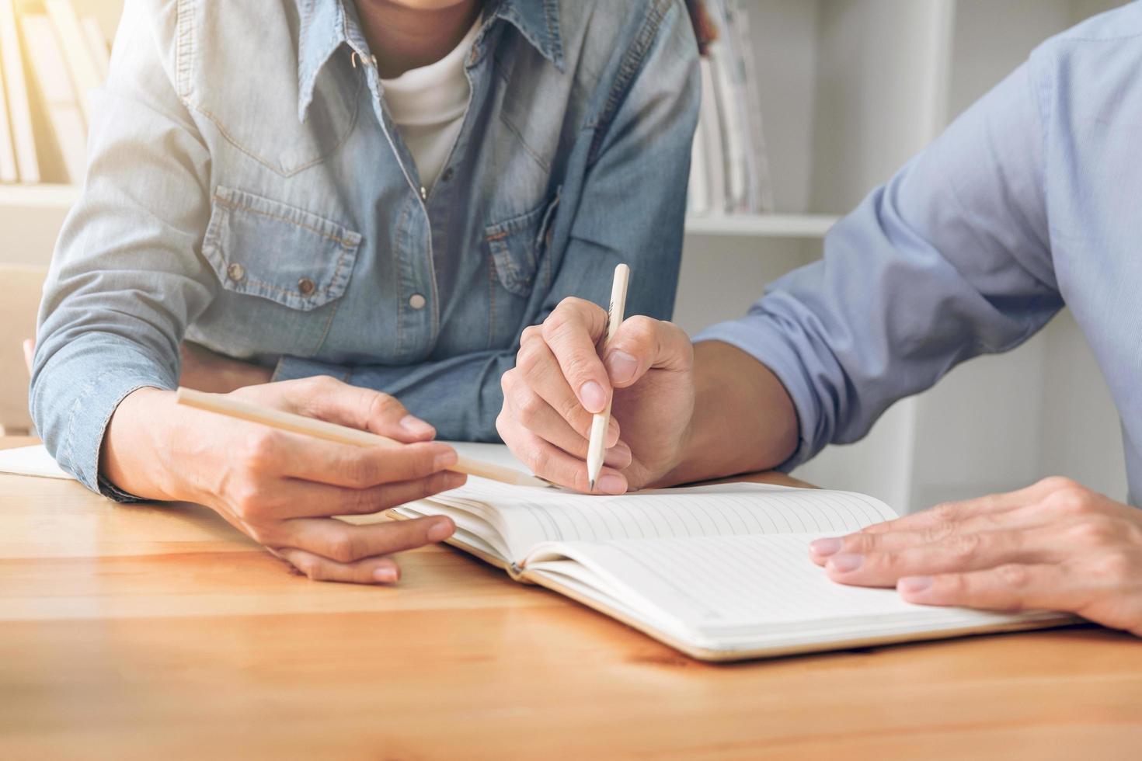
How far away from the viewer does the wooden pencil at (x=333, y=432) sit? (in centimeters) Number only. 77.9
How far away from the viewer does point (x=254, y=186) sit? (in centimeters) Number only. 113.0
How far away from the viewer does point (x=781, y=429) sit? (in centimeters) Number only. 106.1
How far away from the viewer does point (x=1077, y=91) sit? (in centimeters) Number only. 100.2
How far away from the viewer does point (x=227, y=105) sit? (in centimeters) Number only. 110.9
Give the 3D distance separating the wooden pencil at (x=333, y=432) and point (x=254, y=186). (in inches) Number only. 15.7
